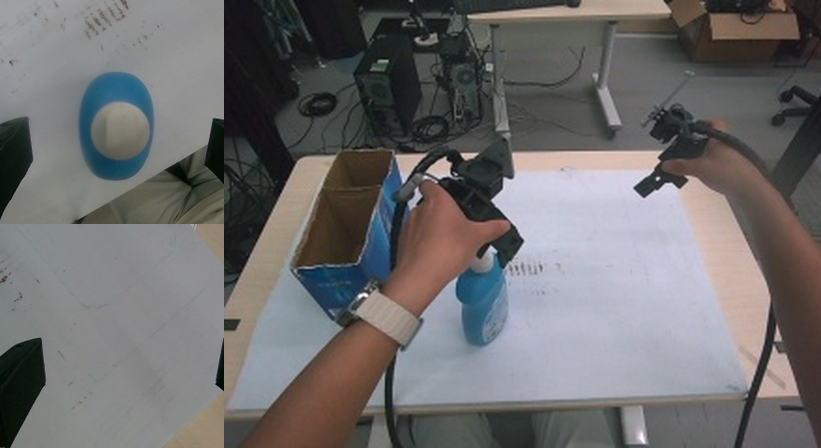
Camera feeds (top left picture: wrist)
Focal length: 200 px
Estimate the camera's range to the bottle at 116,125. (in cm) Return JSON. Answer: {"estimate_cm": 10.3}
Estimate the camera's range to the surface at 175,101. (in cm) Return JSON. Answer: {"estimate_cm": 30.1}
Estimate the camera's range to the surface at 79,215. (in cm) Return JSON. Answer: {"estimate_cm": 31.2}
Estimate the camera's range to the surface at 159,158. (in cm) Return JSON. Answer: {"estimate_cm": 31.0}
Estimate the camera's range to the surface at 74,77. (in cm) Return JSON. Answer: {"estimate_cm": 28.8}
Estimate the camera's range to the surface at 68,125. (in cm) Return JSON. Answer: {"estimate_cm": 29.5}
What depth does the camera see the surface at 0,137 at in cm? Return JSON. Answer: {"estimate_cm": 7.4}
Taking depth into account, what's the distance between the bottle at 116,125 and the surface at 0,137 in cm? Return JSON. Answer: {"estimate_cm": 5.3}
